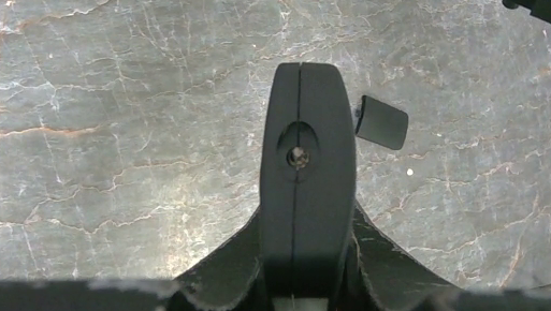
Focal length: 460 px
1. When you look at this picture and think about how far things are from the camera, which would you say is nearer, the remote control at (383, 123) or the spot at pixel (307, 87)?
The spot at pixel (307, 87), by the look of it.
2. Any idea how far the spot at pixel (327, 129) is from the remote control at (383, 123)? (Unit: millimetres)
approx 362 mm
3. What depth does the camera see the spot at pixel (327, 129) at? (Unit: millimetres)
Its depth is about 73 mm.
